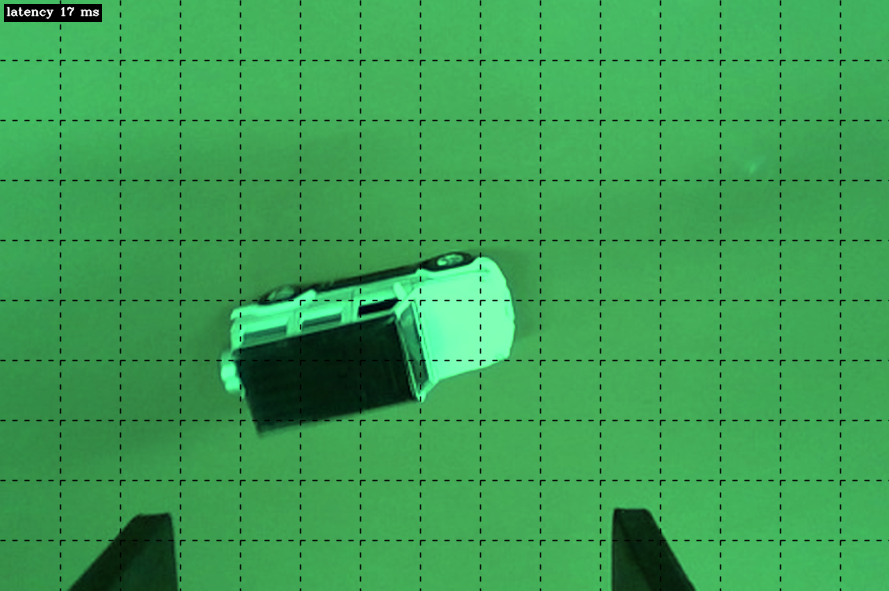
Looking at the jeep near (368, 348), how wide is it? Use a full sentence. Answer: The estimated width of the jeep near (368, 348) is 6.3 centimeters.
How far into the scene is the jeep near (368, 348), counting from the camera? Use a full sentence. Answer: Looking through the camera, the jeep near (368, 348) is about 31.4 centimeters away.
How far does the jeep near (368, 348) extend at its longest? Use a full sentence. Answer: In real life, the jeep near (368, 348) is about 13.3 centimeters long.
